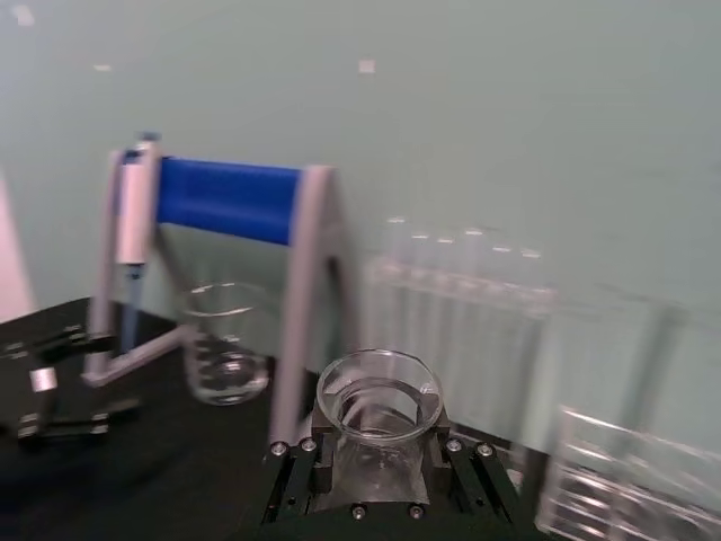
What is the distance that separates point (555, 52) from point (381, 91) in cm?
15.4

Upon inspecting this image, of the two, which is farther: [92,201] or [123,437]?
[92,201]

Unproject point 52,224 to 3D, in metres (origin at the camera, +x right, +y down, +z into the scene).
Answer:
(-0.543, -0.082, 0.782)

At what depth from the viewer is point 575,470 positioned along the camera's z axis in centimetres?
40.0

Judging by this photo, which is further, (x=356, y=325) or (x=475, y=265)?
(x=356, y=325)

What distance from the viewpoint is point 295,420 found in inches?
16.03

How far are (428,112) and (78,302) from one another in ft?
2.175

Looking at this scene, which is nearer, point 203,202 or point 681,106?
point 681,106

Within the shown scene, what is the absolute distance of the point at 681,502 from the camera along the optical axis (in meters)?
0.366

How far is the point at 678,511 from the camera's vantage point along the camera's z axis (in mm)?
361

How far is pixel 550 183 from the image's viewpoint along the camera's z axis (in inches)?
14.50

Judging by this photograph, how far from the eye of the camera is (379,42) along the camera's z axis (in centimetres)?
40.5

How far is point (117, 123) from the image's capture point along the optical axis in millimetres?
620

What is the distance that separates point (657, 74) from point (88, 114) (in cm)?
69.8

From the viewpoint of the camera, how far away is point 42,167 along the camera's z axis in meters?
0.751

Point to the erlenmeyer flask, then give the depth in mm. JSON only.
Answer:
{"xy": [377, 397], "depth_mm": 166}

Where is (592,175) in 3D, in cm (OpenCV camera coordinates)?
(18.6, -7.6, 35.1)

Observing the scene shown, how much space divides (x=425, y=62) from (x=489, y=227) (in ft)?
0.516
